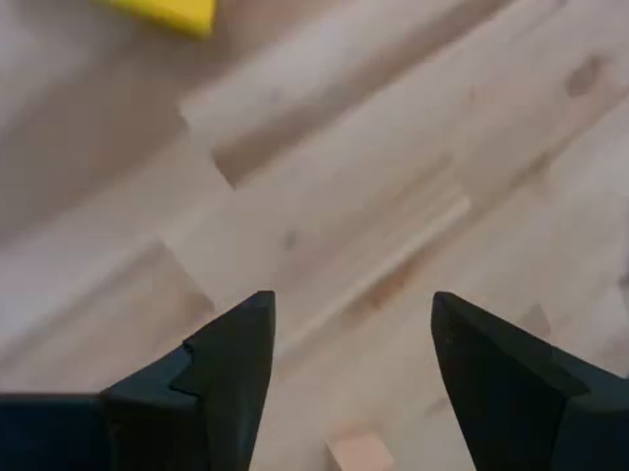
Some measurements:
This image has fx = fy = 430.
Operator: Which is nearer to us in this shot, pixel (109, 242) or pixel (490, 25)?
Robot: pixel (109, 242)
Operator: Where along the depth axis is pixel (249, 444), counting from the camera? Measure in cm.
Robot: 8.0
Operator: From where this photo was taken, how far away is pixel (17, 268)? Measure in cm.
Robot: 17.6
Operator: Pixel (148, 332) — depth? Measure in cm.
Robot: 20.0
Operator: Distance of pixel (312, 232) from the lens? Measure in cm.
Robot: 22.0
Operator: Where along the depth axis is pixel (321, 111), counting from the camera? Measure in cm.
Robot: 20.8
